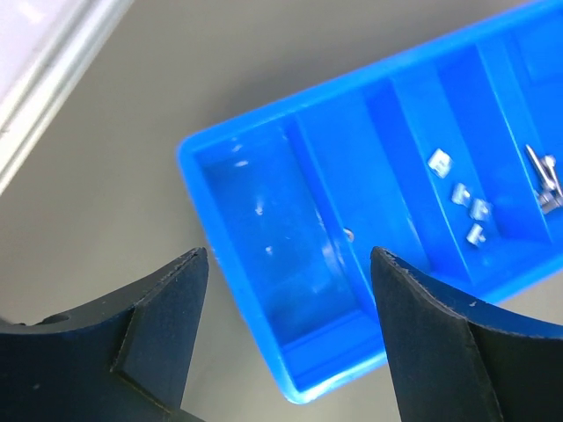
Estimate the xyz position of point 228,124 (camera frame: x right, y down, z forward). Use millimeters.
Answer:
(-38, -58, 229)

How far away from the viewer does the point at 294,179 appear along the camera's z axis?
0.315 metres

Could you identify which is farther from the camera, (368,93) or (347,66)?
(347,66)

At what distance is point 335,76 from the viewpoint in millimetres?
324

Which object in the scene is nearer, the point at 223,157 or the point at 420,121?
the point at 223,157

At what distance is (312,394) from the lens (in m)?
0.237

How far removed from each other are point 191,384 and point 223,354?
3.9cm

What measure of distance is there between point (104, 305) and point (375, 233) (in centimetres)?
27.4

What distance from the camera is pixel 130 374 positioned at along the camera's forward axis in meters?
0.079

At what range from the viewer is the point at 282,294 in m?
0.315

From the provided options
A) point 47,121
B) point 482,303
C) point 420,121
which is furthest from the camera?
point 420,121

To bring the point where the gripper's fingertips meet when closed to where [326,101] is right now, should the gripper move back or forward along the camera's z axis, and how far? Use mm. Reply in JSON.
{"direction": "forward", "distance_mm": 93}

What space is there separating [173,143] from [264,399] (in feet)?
0.818

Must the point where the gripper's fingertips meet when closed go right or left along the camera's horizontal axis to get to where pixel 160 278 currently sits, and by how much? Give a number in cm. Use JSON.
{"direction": "left", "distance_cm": 4.0}

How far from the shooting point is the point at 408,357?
0.102 metres

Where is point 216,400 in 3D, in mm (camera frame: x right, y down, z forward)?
(-63, 173, 313)

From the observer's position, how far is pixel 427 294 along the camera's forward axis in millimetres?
92

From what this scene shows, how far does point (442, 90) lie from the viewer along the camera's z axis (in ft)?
1.095

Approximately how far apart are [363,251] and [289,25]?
0.730 ft

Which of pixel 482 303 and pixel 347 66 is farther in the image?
pixel 347 66

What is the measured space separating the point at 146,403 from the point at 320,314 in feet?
0.806

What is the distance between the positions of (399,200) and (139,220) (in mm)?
241

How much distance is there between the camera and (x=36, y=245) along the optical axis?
291 millimetres

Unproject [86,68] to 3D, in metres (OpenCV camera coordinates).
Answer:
(-0.173, -0.125, 0.296)

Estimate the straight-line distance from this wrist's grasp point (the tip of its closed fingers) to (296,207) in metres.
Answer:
0.168

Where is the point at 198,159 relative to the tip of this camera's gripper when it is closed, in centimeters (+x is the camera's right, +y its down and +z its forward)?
(-6.6, -5.8, 10.4)

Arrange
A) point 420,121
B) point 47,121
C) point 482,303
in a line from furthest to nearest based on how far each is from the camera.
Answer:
point 420,121, point 47,121, point 482,303
